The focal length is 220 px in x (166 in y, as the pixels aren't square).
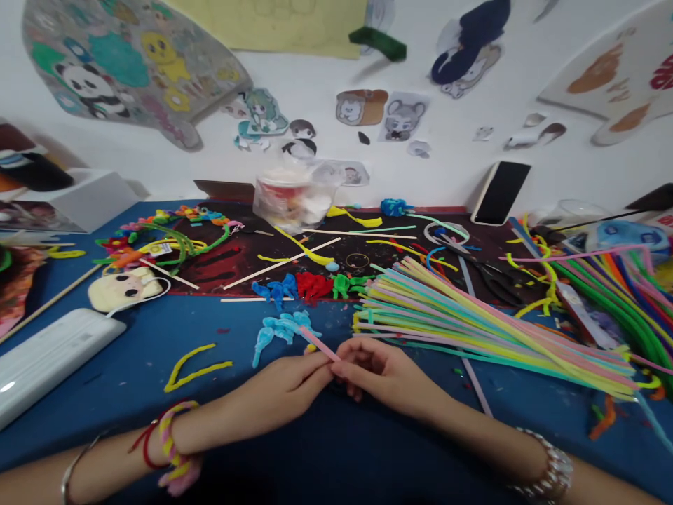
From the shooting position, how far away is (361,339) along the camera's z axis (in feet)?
0.790

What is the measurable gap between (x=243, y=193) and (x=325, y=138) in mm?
227

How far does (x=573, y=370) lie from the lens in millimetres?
259

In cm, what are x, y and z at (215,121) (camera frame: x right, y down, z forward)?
(-41.3, -59.1, 76.3)

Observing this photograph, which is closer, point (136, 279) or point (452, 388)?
point (452, 388)

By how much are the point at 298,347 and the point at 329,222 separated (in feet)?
1.027

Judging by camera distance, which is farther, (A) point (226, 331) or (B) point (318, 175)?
(B) point (318, 175)

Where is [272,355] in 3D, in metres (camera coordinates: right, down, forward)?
(-0.079, 0.169, 0.267)

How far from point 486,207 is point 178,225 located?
63.0 centimetres

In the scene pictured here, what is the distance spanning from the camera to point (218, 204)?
50.2 centimetres

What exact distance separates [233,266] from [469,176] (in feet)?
1.774

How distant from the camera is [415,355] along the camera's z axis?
284mm

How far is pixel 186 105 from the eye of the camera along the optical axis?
0.368 metres

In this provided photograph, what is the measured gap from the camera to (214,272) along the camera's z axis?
0.350 meters

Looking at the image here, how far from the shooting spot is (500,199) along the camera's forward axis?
19.10 inches

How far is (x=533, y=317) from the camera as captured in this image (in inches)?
13.62

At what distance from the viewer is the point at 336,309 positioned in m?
0.322

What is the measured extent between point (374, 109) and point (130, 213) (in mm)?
589

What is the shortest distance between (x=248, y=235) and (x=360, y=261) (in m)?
0.219

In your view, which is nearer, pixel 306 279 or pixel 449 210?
pixel 306 279

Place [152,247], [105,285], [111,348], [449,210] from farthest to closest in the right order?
[449,210], [152,247], [105,285], [111,348]

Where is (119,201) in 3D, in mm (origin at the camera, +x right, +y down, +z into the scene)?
(-473, -148, 474)

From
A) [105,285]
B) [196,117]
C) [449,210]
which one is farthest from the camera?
[449,210]
